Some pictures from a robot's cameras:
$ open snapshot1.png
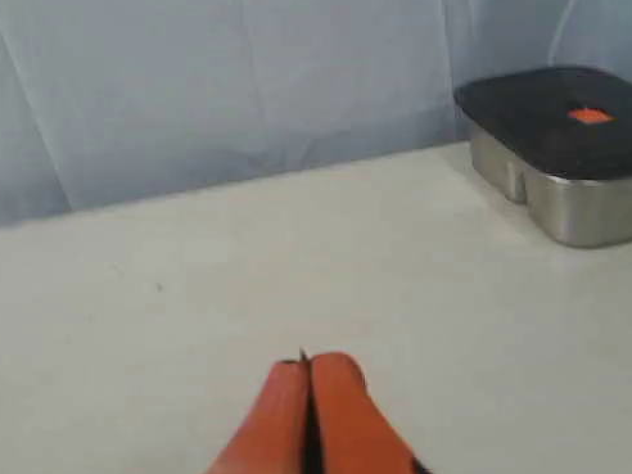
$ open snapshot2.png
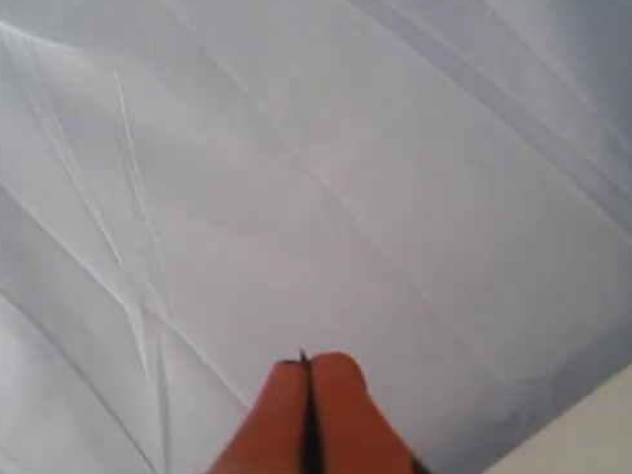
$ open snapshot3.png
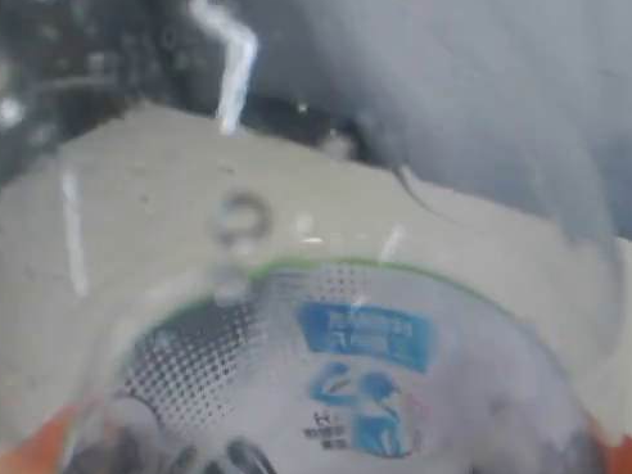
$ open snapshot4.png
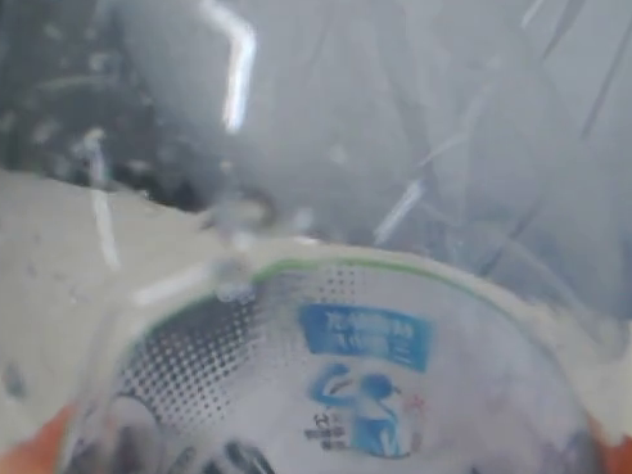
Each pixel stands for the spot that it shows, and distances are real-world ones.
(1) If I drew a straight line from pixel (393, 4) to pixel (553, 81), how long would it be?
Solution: 106 mm.
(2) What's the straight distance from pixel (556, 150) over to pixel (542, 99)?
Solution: 32 mm.
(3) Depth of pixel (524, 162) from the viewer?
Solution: 387 mm.
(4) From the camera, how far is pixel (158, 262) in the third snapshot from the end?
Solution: 730 mm.
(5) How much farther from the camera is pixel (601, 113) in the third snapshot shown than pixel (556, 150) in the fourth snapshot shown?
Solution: 86 mm.
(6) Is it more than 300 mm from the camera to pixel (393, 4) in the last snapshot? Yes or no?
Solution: Yes.
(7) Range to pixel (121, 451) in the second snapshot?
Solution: 766 mm.
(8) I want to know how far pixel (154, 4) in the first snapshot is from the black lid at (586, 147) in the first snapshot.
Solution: 428 mm.
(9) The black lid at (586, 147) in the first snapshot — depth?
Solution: 480 mm.
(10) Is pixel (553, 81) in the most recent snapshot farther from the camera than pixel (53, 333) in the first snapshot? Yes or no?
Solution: No.
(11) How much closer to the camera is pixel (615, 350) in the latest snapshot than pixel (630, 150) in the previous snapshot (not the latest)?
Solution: 130 mm.
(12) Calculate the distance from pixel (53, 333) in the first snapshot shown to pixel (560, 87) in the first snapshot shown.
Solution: 491 mm.
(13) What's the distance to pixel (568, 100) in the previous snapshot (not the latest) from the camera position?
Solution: 486 mm.
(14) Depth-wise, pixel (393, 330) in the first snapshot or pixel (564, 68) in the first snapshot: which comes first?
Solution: Pixel (393, 330) in the first snapshot.
